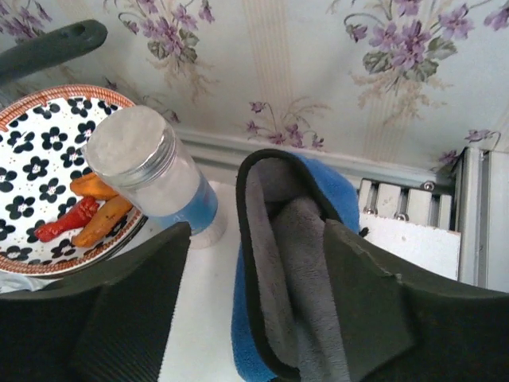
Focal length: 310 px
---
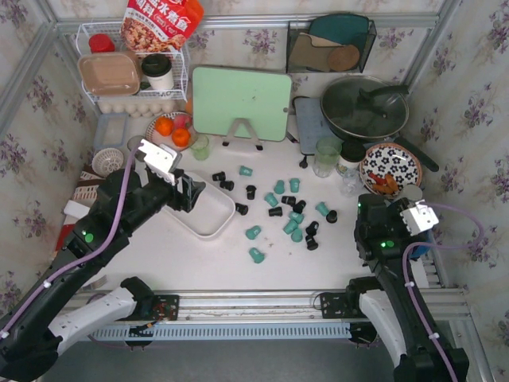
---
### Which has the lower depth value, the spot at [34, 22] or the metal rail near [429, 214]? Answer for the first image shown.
the metal rail near [429, 214]

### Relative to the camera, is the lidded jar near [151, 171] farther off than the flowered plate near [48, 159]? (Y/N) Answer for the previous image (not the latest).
N

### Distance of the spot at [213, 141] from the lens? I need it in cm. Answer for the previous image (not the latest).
43.2 cm

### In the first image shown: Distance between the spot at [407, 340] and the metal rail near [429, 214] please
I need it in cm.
27.5 cm

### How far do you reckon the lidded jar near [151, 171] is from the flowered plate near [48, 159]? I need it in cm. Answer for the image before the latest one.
22.2 cm

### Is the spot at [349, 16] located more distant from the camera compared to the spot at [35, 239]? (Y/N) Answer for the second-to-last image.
N

